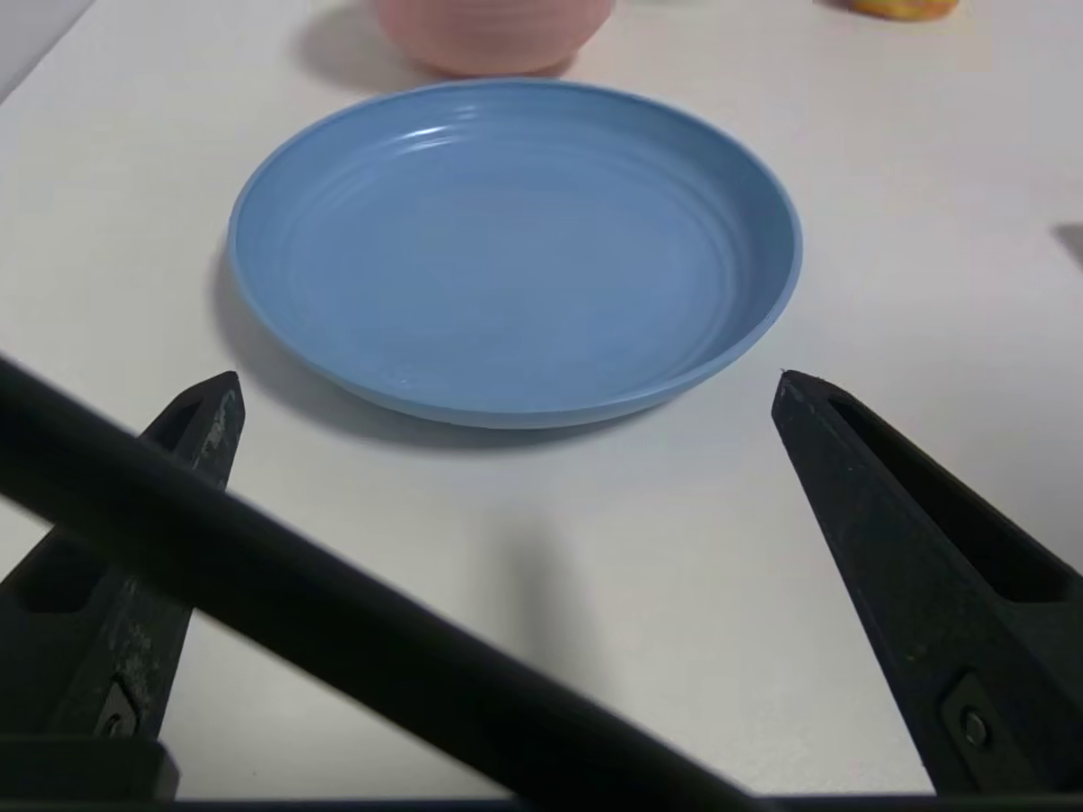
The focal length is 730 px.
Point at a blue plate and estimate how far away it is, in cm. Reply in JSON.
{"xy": [513, 248], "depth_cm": 28.5}
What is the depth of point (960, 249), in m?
0.283
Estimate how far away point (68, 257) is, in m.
0.298
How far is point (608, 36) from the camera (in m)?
0.425
